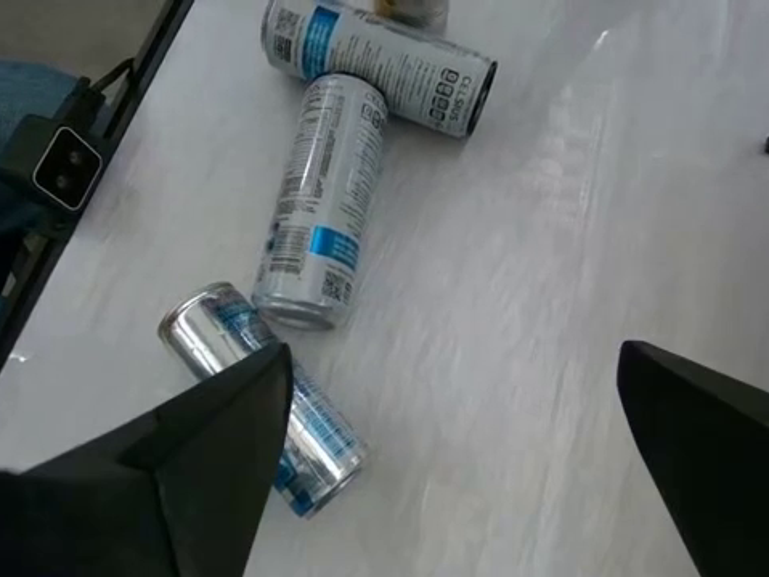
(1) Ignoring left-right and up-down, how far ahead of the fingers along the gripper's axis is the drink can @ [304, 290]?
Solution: about 178 mm
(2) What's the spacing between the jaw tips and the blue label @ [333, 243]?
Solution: about 206 mm
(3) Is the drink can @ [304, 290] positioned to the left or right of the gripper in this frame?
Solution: left
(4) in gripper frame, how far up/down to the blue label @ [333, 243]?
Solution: 26 mm down
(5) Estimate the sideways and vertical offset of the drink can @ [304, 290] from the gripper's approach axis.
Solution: 66 mm left; 48 mm down
